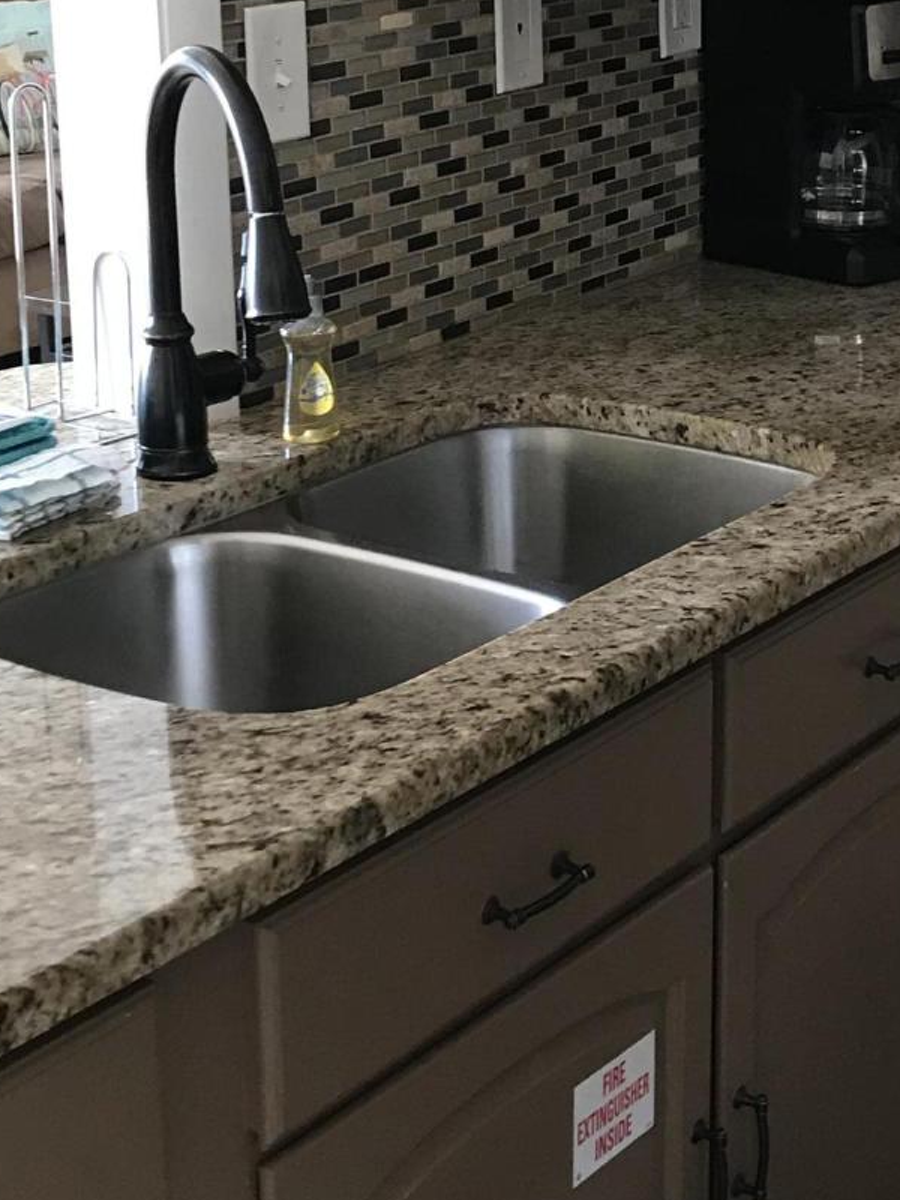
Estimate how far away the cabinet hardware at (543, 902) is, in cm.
159.4
